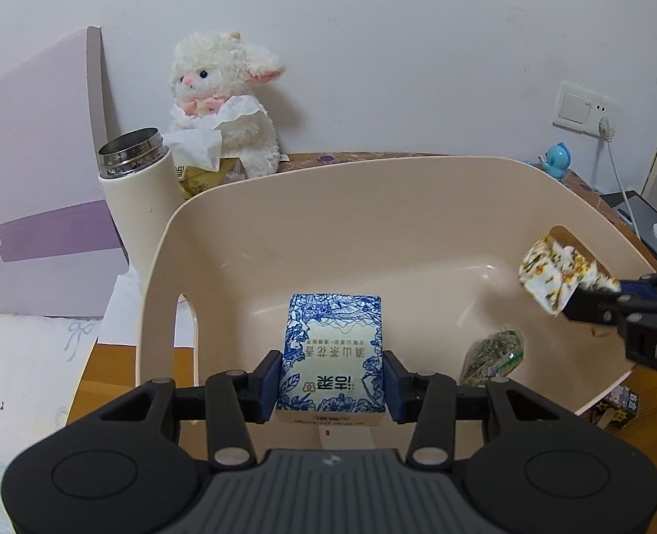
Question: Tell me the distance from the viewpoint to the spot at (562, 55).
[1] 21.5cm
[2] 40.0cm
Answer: 2

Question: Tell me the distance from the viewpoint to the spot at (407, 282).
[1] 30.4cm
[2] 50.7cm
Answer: 1

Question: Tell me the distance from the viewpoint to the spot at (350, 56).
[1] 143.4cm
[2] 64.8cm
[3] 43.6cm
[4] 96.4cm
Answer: 3

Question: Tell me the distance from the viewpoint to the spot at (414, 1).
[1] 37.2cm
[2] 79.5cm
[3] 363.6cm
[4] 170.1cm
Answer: 1

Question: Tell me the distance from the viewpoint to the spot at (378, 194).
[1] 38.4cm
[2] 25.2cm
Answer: 2

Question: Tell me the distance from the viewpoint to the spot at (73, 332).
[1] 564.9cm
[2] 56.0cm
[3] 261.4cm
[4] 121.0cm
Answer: 2

